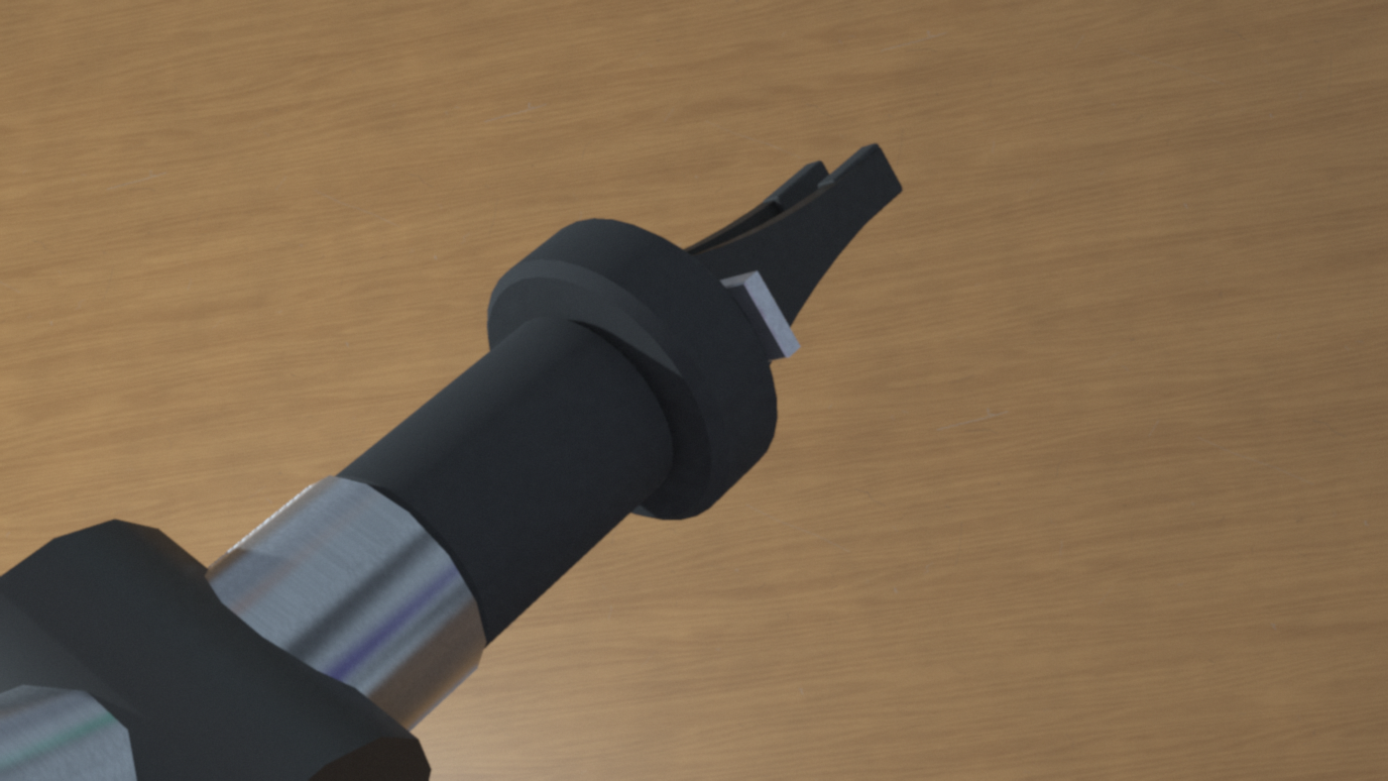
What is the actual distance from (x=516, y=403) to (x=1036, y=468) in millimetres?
986

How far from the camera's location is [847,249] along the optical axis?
1.53 metres

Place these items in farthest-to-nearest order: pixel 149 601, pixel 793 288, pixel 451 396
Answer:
pixel 793 288 → pixel 451 396 → pixel 149 601

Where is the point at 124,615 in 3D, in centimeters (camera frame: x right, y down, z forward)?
(-11.9, 4.7, 43.0)

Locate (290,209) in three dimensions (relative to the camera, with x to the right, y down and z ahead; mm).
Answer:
(-319, -143, 1634)

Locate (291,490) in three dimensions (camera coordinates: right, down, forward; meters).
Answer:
(-0.300, 0.074, 1.540)

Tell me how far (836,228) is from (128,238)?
1.19 metres

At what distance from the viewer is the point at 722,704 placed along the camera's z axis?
1.42 metres

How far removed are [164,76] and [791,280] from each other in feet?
4.14

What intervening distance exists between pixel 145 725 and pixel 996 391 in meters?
1.10

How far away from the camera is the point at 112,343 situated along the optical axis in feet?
5.31

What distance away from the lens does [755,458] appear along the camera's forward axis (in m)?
0.54

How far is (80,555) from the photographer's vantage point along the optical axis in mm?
440

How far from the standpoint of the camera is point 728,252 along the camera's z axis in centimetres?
54.2

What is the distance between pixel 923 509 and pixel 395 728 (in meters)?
1.03

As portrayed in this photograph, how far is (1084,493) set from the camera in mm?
1424

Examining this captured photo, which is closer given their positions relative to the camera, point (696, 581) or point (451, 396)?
point (451, 396)

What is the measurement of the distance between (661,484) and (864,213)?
102 mm

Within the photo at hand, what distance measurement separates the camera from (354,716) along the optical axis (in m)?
0.43

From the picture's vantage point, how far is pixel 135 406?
159.3 centimetres

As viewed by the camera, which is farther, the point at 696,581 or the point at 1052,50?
the point at 1052,50

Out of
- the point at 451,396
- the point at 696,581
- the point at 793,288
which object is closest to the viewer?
the point at 451,396
